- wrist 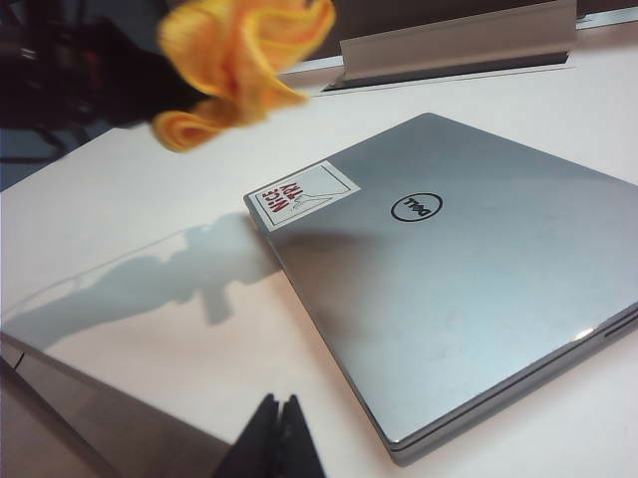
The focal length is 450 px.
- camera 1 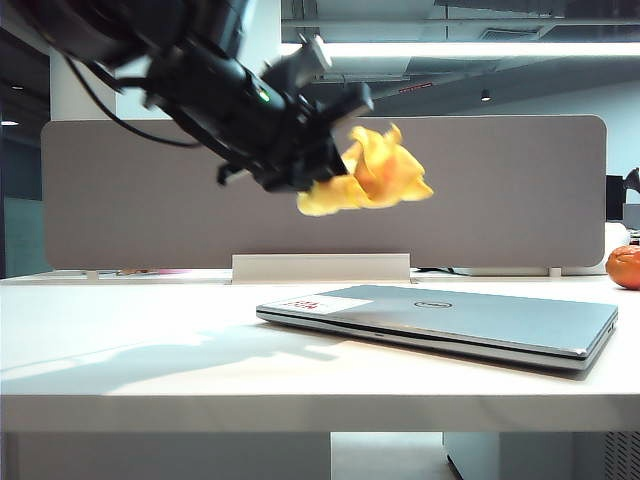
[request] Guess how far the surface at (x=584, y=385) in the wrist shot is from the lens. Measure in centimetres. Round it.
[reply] 22cm
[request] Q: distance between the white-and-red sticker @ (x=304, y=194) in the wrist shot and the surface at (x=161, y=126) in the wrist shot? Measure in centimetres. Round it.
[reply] 18cm
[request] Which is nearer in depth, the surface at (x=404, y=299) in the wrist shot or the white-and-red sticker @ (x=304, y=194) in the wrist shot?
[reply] the surface at (x=404, y=299) in the wrist shot
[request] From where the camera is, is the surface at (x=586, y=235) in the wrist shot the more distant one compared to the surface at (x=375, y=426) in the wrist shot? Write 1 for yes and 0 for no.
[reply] 1
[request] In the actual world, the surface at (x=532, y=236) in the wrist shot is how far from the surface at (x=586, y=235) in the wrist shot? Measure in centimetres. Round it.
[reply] 3cm
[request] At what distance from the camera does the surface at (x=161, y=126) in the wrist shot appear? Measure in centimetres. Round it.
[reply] 28cm
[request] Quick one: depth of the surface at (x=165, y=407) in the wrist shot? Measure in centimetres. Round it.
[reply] 29cm
